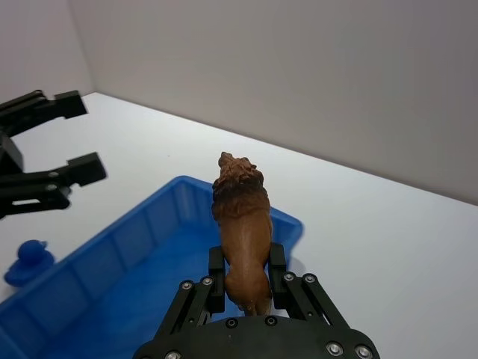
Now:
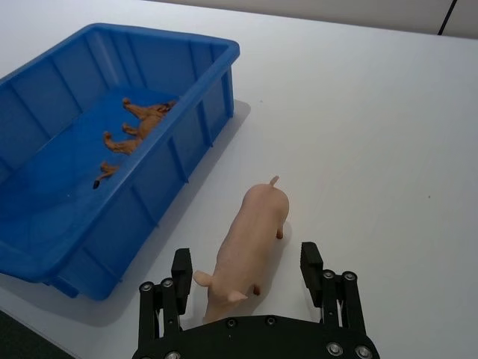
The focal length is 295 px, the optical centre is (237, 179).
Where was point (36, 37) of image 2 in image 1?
[127, 154]
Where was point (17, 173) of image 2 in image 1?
[95, 303]
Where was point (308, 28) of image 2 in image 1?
[362, 182]
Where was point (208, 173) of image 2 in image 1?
hidden
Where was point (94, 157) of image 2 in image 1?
[161, 299]
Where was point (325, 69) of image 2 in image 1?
[377, 234]
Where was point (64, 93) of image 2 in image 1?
[146, 233]
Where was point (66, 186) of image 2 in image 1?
[133, 328]
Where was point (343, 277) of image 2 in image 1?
on the gripper
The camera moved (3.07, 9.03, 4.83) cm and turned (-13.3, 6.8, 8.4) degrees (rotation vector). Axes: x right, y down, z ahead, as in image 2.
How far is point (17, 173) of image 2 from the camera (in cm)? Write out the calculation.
Same point in image 1: (95, 303)
Lens distortion: small
Corrected for the turn = (95, 303) rotated by (13.3, -6.8, -8.4) degrees = (77, 255)
Shift in y = 255 - 173 = 82 px
Pixels from centre = 255 - 179 = 76 px
Depth = (focal length * move down - pixels from centre * move ahead) / shift = (295 * 9.03 - 76 * 4.83) / 82 = (2663.85 - 367.08) / 82 = 2296.77 / 82 = 28.0 cm
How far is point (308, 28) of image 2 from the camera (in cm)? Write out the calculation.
Same point in image 1: (362, 182)
Lens distortion: small
Corrected for the turn = (362, 182) rotated by (13.3, -6.8, -8.4) degrees = (320, 98)
Shift in y = 98 - 28 = 70 px
Pixels from centre = 98 - 179 = -81 px
Depth = (focal length * move down - pixels from centre * move ahead) / shift = (295 * 9.03 - (-81) * 4.83) / 70 = (2663.85 - (-391.23)) / 70 = 3055.08 / 70 = 43.6 cm
